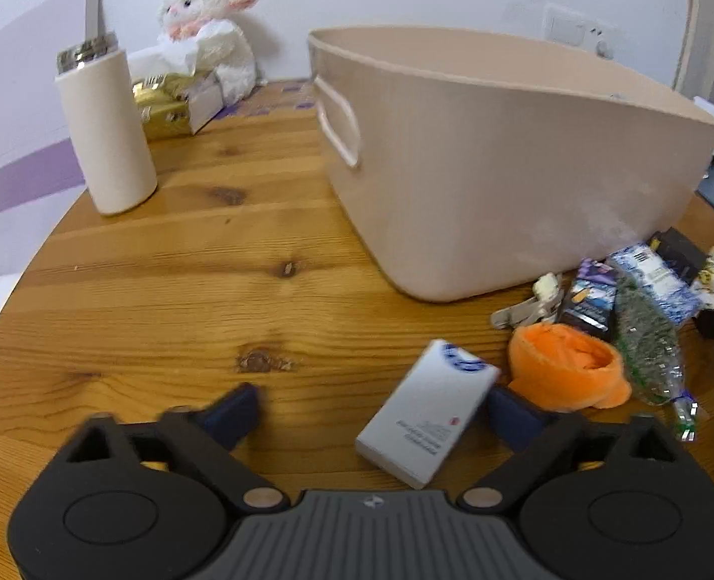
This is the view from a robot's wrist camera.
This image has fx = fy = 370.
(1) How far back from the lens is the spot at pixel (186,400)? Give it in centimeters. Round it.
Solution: 15
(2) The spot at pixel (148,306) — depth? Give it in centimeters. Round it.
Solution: 20
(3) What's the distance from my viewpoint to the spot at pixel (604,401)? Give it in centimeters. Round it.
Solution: 13
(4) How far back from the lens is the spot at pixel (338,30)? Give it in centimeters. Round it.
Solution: 23
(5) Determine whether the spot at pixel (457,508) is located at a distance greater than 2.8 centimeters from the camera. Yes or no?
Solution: Yes.
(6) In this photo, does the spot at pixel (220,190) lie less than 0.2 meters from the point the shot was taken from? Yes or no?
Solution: No.
